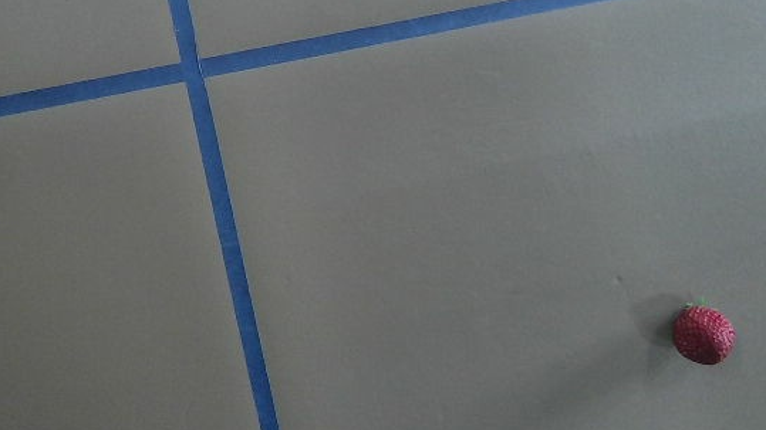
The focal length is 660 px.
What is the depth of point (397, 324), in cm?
35.8
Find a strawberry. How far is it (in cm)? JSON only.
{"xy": [702, 331], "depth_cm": 34.8}
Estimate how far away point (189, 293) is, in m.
0.346
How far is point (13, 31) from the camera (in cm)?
33.1
